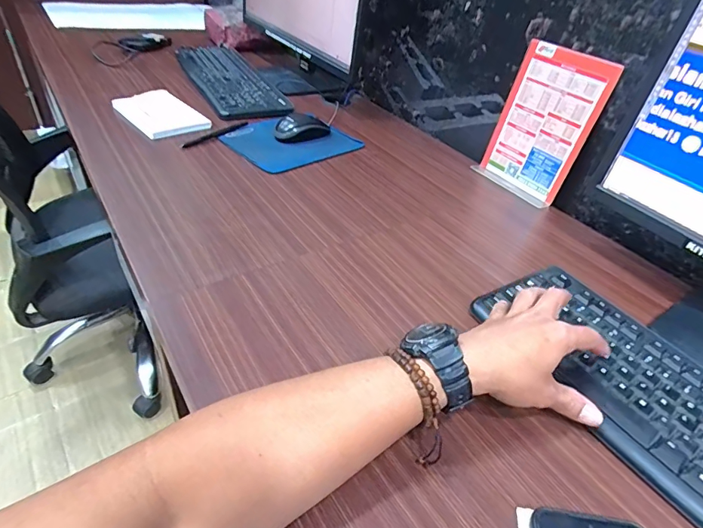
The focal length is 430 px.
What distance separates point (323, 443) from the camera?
270 mm

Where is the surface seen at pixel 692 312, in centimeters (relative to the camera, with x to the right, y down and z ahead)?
(40.0, 5.7, 50.0)

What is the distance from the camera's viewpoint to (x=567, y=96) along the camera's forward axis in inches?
24.99

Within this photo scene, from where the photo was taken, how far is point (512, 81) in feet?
2.32

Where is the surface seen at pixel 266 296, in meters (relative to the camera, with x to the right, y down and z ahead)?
(-0.091, 0.034, 0.455)

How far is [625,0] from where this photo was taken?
555mm

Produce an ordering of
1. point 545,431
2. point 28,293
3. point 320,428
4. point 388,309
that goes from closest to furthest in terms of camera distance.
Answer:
1. point 320,428
2. point 545,431
3. point 388,309
4. point 28,293

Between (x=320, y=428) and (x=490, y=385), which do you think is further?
(x=490, y=385)

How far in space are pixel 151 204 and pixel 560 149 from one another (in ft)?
1.98

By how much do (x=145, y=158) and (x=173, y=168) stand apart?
0.07m

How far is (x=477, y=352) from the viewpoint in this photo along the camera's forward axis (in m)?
0.32

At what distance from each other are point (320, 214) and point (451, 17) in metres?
0.49

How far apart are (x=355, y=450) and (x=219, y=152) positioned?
569 millimetres

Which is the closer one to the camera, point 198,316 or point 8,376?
point 198,316

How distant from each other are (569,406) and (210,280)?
1.206ft

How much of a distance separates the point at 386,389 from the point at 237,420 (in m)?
0.10

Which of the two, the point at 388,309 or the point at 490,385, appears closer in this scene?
the point at 490,385

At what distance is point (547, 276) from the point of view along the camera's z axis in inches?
19.93

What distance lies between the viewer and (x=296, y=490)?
0.860 ft

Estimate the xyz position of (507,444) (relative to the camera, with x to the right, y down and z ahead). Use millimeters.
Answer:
(129, 150, 354)

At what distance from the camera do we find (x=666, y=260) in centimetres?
60.2

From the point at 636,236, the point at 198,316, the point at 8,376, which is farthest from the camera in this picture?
the point at 8,376

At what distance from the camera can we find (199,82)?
2.958 ft
